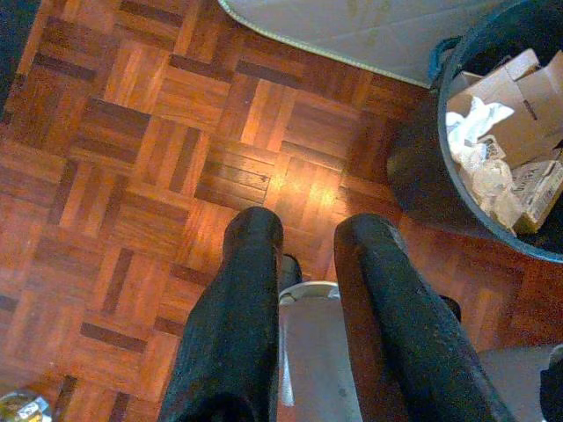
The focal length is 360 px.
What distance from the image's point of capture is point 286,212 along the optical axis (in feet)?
2.125

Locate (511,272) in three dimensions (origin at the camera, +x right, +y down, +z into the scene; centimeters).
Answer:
(41.2, 10.9, 64.5)

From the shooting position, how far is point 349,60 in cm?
63.8

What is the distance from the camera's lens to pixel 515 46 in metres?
0.449

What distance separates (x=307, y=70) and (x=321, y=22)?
0.108m

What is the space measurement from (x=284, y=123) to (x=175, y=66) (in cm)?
23.1

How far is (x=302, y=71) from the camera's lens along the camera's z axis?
2.145 feet

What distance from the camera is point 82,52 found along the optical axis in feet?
2.162

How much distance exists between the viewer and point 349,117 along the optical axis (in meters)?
0.651

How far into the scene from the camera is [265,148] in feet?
2.145

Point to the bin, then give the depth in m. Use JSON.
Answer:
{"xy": [502, 132], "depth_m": 0.493}

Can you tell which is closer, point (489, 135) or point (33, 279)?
point (489, 135)

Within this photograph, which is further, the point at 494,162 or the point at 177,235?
the point at 177,235

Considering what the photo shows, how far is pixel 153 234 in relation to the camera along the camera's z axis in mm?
646

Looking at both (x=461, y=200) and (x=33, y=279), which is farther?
(x=33, y=279)

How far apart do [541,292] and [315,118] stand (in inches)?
20.34

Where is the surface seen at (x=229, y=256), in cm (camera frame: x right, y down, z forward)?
(-1.3, 1.0, 8.0)

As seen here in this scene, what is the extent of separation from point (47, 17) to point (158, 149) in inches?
12.94
